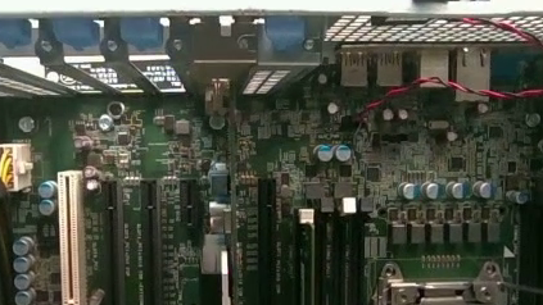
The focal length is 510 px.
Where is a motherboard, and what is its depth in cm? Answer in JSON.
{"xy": [348, 228], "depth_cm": 26.8}
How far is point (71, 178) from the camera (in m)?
0.253
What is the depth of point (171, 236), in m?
0.271
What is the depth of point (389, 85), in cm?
25.5
